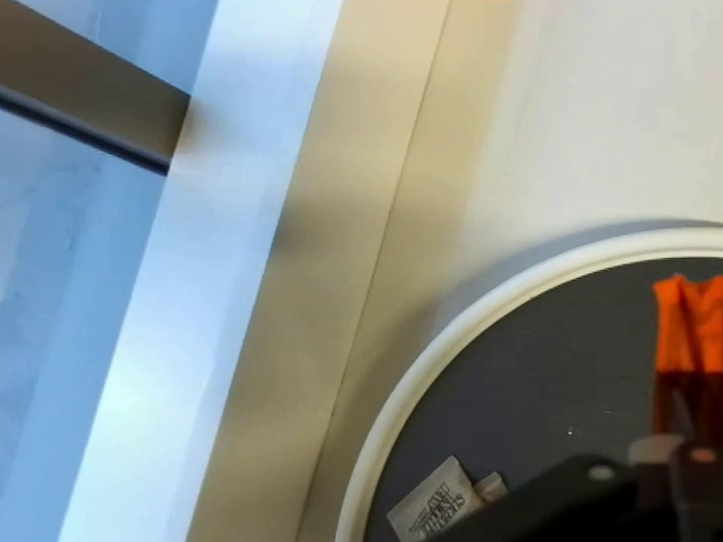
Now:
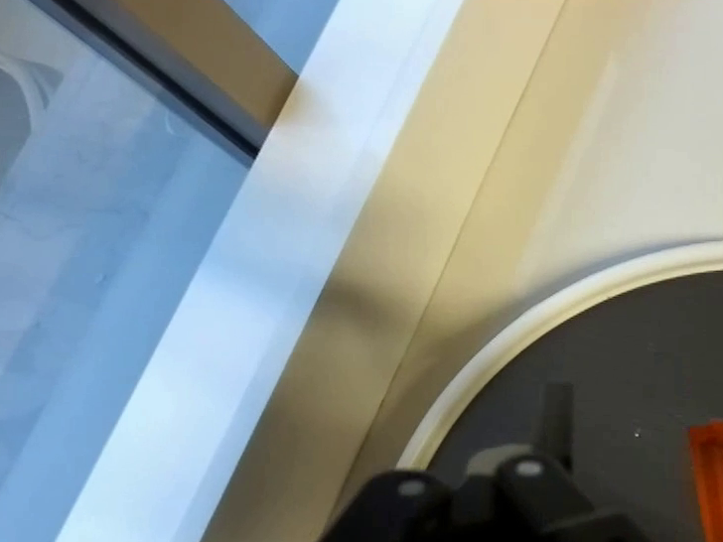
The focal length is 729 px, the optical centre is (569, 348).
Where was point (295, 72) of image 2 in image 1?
[185, 92]
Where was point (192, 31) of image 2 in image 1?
[64, 76]
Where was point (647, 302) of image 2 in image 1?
[571, 296]
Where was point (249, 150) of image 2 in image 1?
[158, 170]
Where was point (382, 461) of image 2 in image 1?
[341, 464]
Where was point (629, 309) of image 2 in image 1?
[554, 305]
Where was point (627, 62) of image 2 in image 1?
[534, 27]
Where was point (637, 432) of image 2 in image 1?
[571, 428]
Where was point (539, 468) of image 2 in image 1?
on the gripper
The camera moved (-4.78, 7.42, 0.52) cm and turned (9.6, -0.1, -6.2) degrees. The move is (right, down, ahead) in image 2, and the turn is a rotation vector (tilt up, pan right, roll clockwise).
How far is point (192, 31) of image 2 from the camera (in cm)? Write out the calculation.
Match in image 1: (64, 76)
Lens distortion: small
With the camera's turn undone = (64, 76) rotated by (-9.6, 0.1, 6.2) degrees = (116, 159)
Shift in y = 159 - 31 = 128 px
Pixels from centre = 159 - 348 = -189 px
Depth = (focal length * move down - pixels from centre * move ahead) / shift = (729 * 7.42 - (-189) * 0.52) / 128 = (5409.18 - (-98.28)) / 128 = 5507.46 / 128 = 43.0 cm
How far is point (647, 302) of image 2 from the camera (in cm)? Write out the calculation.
Match in image 1: (571, 296)
Lens distortion: small
With the camera's turn undone = (571, 296) rotated by (-9.6, 0.1, 6.2) degrees = (571, 419)
Shift in y = 419 - 302 = 117 px
Pixels from centre = 419 - 348 = 71 px
Depth = (focal length * move down - pixels from centre * move ahead) / shift = (729 * 7.42 - 71 * 0.52) / 117 = (5409.18 - 36.92) / 117 = 5372.26 / 117 = 45.9 cm
